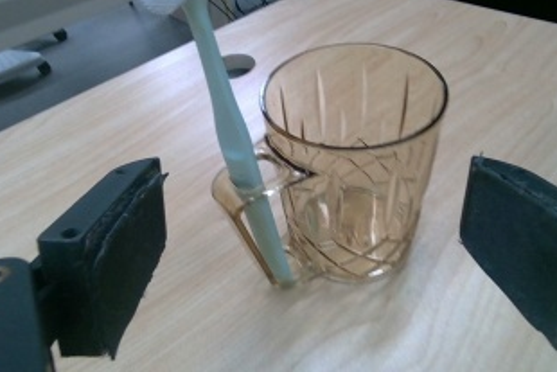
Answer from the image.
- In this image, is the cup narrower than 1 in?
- no
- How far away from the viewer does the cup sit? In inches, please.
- The cup sits about 6 in away.
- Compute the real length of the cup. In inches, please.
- Somewhere around 5 in.
